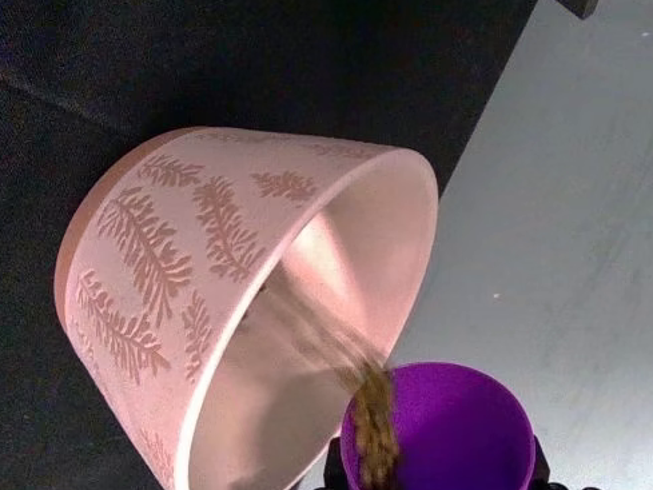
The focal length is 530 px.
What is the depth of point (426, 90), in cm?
34.3
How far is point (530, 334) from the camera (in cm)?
71.7
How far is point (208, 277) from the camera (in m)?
0.125
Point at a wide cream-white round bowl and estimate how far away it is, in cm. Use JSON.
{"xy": [218, 228], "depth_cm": 13.1}
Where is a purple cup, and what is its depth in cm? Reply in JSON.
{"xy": [461, 427], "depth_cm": 16.6}
